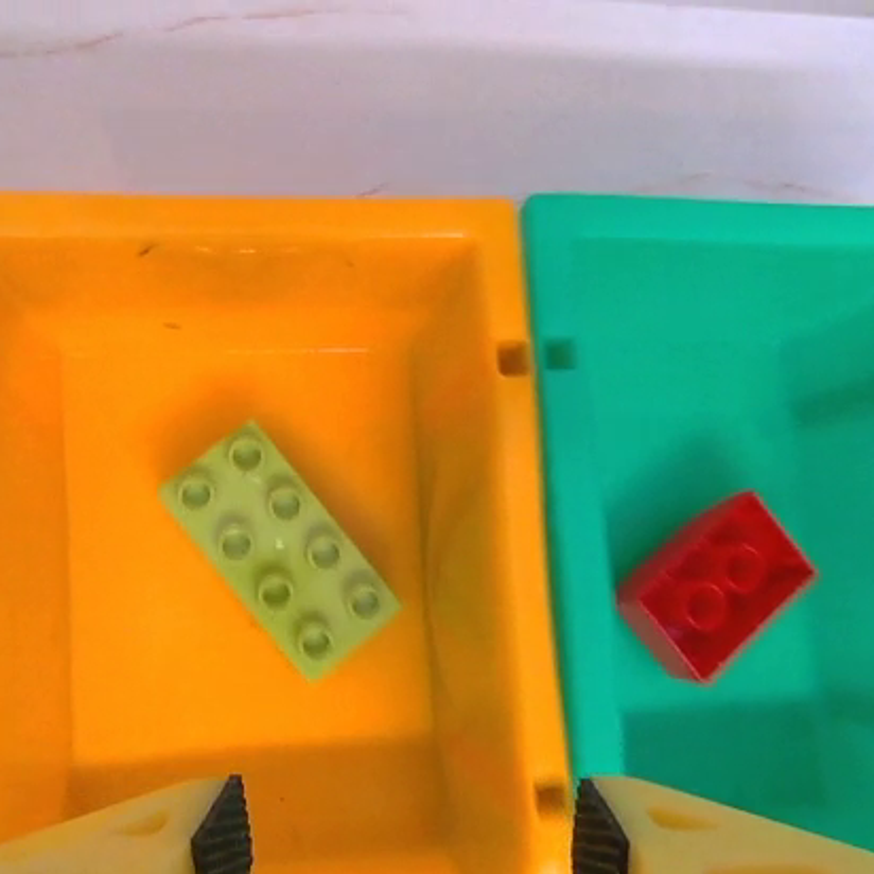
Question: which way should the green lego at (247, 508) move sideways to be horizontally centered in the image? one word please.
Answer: right

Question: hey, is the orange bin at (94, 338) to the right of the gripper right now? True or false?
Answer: False

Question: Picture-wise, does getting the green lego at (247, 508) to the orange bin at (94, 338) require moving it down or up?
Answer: up

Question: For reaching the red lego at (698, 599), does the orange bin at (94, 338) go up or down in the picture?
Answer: down

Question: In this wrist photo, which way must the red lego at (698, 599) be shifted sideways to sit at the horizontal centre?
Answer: left

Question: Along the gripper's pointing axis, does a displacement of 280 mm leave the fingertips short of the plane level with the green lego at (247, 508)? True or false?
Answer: False

